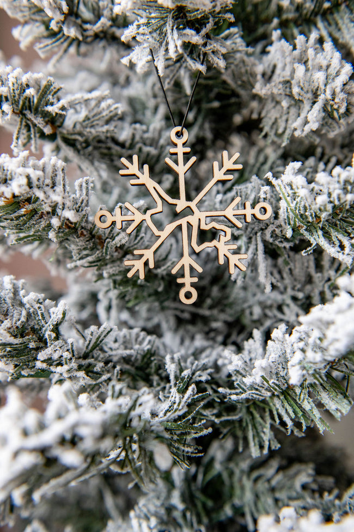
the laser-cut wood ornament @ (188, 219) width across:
8 centimetres
